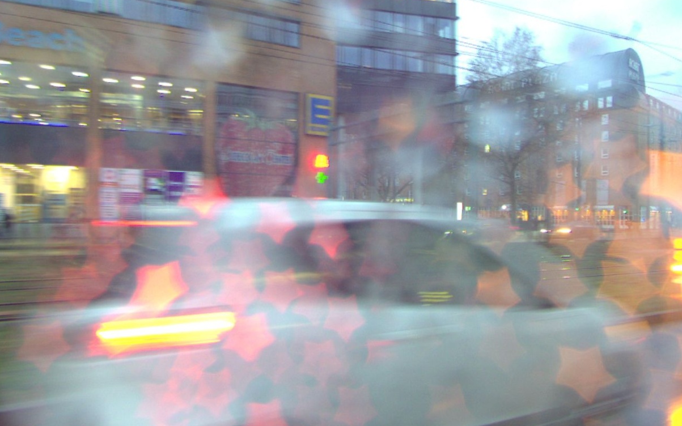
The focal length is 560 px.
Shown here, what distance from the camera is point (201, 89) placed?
37.9 metres

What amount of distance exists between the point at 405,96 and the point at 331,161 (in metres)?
10.5

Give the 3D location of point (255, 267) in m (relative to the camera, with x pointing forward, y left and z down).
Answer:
(2.35, 0.37, 0.22)

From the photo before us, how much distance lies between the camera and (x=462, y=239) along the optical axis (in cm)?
260

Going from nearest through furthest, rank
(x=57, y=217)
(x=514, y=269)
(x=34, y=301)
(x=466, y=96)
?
(x=514, y=269), (x=34, y=301), (x=466, y=96), (x=57, y=217)

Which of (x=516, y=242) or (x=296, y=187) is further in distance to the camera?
(x=296, y=187)

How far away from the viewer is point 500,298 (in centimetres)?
310

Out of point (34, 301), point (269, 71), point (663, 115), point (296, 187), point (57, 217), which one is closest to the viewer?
point (269, 71)

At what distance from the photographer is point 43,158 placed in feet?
108

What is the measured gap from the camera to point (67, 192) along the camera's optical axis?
33622 mm

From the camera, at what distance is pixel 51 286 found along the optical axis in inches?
415

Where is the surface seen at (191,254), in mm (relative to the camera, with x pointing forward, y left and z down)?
(2266, 621, 164)

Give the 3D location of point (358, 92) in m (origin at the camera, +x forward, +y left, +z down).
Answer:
(48.07, -1.41, -9.93)

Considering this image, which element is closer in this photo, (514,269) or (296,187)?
(514,269)

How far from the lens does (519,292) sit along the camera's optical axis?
3149 mm

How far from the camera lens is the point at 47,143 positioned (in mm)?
33065

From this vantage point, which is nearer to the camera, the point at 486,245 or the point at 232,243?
the point at 232,243

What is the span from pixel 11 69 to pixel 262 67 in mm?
32746

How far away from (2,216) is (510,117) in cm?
4462

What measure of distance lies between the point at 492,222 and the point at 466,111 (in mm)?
25025

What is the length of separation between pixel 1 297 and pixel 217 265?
894 centimetres

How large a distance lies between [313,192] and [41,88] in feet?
67.3

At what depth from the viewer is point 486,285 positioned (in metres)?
2.83
